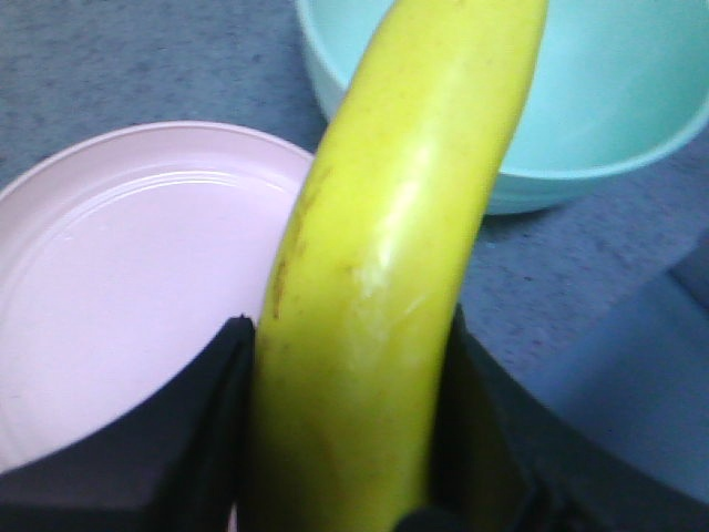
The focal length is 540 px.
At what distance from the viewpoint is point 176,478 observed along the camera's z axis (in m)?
0.068

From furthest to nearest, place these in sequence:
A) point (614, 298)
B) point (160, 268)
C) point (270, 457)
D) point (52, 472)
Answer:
point (614, 298) → point (160, 268) → point (270, 457) → point (52, 472)

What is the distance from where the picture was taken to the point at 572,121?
306 mm

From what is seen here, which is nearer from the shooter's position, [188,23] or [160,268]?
[160,268]

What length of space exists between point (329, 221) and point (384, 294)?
1.8 cm

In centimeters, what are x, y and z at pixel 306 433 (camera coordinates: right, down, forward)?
(-0.9, 3.5, 9.9)

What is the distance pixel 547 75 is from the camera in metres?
0.327

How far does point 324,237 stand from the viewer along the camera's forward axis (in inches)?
4.10

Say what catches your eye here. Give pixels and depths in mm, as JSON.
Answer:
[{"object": "plate", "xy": [121, 288], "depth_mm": 258}, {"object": "yellow banana", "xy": [388, 266], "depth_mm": 101}]

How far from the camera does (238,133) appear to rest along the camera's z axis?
28.1 centimetres

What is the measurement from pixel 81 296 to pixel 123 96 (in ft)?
0.399

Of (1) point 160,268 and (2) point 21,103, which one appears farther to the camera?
(2) point 21,103

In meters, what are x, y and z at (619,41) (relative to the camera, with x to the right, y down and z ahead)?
(0.143, -0.108, 0.296)

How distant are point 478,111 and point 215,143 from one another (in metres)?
0.196

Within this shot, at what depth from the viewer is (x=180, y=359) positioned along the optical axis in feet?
0.811

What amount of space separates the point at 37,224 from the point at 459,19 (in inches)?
8.87

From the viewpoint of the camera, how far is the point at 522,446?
77 mm

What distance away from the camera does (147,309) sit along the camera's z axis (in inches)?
10.05
